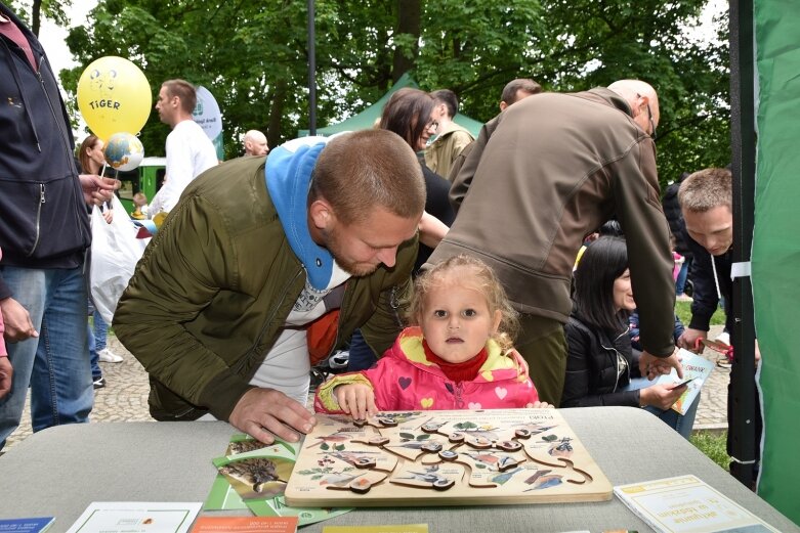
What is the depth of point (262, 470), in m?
1.248
